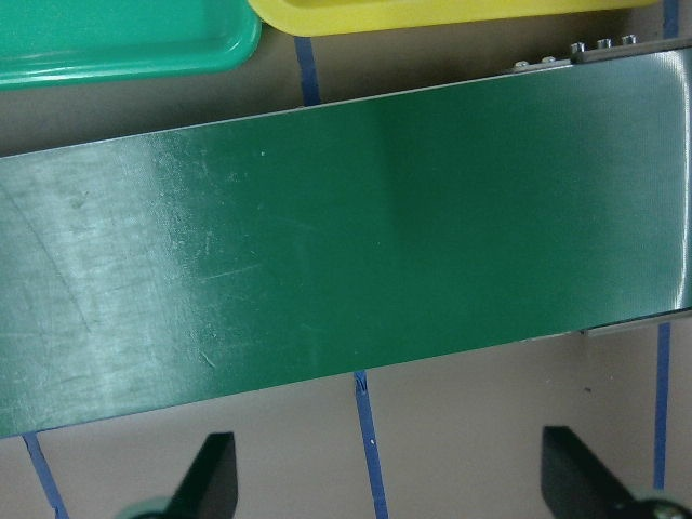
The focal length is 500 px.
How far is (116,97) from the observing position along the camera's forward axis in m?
0.31

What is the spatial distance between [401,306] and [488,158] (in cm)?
9.4

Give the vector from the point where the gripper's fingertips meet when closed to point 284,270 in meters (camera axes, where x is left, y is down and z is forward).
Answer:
(0.046, -0.052, 0.115)

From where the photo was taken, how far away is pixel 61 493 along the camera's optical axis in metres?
0.38

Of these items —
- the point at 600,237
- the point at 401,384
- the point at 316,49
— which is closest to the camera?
the point at 600,237

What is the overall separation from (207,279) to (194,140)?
74 millimetres

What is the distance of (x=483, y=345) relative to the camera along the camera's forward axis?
297 millimetres

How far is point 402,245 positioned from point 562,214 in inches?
3.57

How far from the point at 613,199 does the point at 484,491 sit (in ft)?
0.86

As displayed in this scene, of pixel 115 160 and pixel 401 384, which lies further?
pixel 401 384

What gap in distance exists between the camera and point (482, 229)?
27.8 centimetres

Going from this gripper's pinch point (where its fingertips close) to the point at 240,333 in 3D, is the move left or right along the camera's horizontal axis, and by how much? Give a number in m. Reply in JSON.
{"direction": "left", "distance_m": 0.072}

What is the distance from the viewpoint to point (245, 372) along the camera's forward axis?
0.947 feet

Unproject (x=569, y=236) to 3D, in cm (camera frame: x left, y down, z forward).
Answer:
(-12.4, -1.3, 28.3)

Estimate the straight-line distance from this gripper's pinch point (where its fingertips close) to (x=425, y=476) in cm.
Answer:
27.2

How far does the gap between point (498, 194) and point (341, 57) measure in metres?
0.13

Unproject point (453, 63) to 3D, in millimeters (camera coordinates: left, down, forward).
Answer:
(-66, -124, 317)

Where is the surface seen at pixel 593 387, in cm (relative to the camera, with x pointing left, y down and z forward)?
(-19.1, 10.0, 39.2)

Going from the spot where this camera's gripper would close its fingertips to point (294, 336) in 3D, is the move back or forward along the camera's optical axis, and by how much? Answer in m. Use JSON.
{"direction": "forward", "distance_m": 0.125}

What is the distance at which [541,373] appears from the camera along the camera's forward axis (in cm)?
38.5

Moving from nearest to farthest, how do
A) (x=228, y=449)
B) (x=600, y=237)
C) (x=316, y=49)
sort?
(x=228, y=449) → (x=600, y=237) → (x=316, y=49)

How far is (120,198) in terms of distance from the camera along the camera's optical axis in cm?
25.8

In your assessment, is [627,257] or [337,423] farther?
[337,423]

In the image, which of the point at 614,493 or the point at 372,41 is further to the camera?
the point at 372,41

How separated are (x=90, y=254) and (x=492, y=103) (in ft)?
0.73

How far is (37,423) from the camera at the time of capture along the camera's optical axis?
286mm

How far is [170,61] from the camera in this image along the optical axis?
281 millimetres
